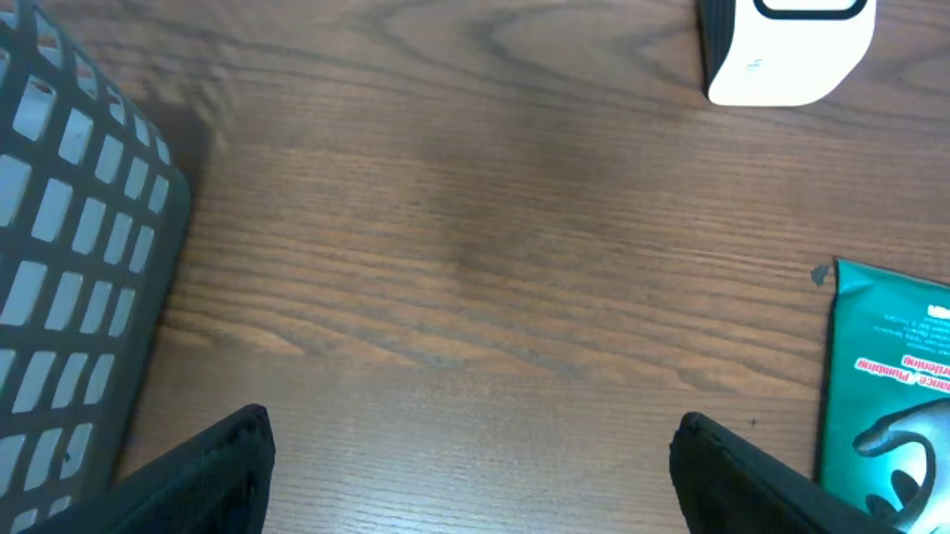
### Is the green packet at 885,436 positioned to the left or right of the gripper in this frame?
Right.

### What advance is still needed to bring the fingertips level with the green packet at 885,436? Roughly is fine. Spell it out.
Fourteen centimetres.

### Looking through the wrist camera, do I go up or down to face the green packet at 885,436 head-on?
Down.

